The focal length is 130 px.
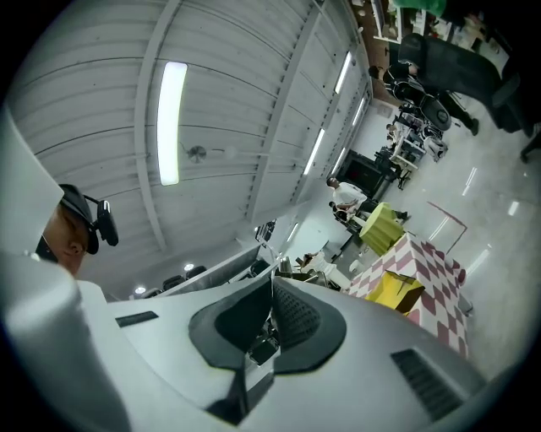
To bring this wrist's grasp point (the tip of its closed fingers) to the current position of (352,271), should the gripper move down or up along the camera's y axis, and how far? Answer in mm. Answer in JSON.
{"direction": "down", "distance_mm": 948}

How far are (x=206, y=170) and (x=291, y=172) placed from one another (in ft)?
8.09

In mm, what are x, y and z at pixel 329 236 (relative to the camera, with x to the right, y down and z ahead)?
(2374, 915, 5075)

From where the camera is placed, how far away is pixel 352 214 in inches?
74.84

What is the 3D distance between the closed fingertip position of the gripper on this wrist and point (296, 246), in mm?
6242

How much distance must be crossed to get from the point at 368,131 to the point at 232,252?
21.350ft

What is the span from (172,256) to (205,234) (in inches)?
30.78

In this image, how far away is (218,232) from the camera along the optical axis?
2.65m

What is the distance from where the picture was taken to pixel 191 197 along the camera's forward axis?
1.85 m

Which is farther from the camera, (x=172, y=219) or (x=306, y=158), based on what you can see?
(x=306, y=158)

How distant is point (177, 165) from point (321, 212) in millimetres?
4970

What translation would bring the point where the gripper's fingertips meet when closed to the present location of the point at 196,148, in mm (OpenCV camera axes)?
(-809, -771, 1048)

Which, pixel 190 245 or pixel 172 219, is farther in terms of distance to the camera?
pixel 190 245

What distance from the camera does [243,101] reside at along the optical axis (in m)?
1.48

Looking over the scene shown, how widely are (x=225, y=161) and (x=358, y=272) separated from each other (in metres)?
2.98

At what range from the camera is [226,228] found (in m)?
2.81

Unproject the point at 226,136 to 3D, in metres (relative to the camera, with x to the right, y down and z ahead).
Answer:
(-0.698, -1.181, 1.669)

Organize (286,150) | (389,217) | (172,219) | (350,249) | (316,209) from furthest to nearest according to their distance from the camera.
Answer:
(316,209) → (350,249) → (286,150) → (172,219) → (389,217)

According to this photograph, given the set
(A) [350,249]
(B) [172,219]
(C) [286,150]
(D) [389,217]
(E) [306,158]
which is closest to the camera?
(D) [389,217]

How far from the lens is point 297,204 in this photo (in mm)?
4822

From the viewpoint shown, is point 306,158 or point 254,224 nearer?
point 254,224

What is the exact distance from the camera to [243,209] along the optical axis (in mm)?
3040

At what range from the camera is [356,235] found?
14.154 feet

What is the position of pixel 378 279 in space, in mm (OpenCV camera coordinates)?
(492, 303, 457)

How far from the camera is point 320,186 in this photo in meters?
4.83

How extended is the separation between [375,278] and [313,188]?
4.88m

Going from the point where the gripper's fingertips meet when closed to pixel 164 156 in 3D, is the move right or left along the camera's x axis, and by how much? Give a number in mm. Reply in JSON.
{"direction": "left", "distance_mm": 1060}
